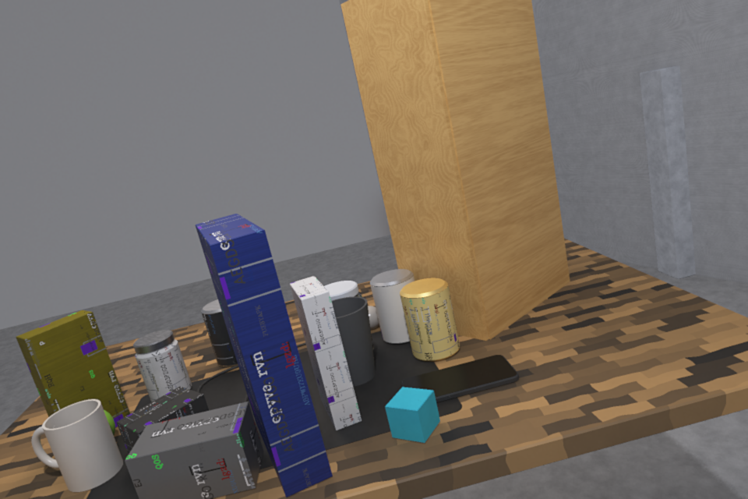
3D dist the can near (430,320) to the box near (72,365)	52.5 cm
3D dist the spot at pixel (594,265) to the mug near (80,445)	90.7 cm
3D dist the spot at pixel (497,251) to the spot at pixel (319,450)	42.0 cm
